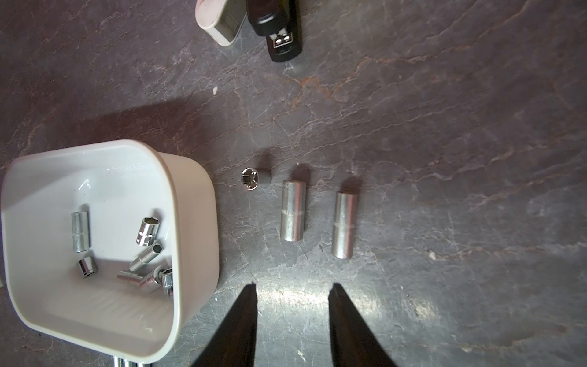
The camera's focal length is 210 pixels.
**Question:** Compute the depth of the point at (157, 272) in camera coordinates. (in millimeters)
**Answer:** About 223 millimeters

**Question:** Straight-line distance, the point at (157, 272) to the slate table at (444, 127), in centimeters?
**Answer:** About 29.5 centimeters

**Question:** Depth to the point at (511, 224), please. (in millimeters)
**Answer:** About 138 millimeters

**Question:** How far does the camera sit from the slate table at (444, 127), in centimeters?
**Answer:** About 14.8 centimeters

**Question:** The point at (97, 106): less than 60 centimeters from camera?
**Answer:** Yes

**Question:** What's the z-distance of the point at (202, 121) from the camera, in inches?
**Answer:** About 8.5 inches

